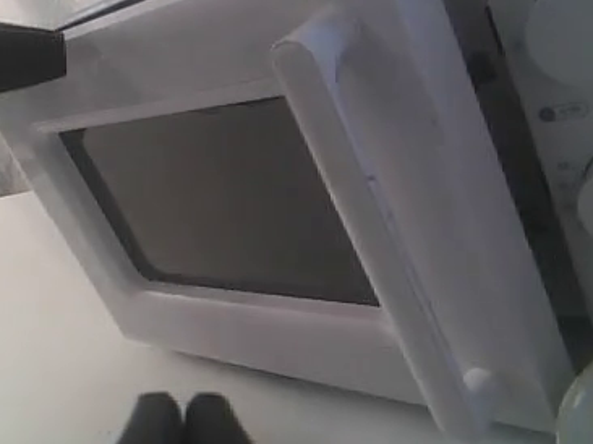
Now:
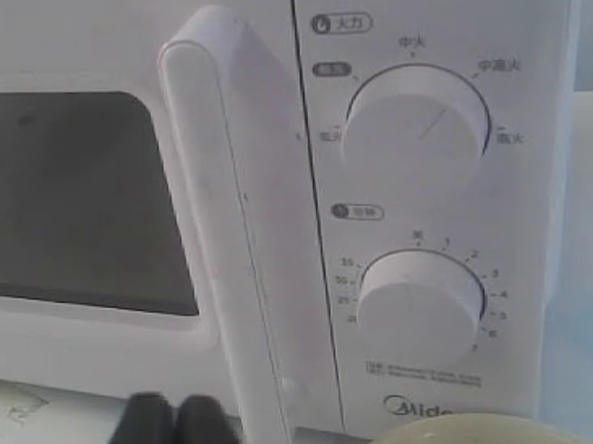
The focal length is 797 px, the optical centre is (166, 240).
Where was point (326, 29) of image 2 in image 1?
out of view
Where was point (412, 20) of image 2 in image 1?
out of view
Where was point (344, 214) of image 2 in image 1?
[551, 117]
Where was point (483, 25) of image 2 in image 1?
out of view
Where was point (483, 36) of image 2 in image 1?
out of view
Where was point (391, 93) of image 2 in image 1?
out of view
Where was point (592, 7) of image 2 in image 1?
out of view
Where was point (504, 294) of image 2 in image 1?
out of view
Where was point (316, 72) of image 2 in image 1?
out of view
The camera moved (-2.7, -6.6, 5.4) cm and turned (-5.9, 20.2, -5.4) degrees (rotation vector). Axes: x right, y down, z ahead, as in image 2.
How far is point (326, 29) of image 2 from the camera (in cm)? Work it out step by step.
In image 1: out of view, so can't triangulate
Estimated depth: about 25.8 cm
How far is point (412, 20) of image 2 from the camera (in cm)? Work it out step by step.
In image 1: out of view, so can't triangulate
Estimated depth: about 24.6 cm
